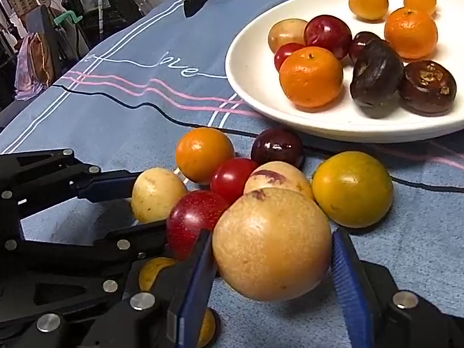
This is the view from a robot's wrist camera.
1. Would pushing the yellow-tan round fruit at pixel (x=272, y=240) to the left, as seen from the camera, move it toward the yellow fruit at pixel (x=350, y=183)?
no
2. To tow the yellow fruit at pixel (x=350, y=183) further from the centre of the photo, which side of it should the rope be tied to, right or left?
right
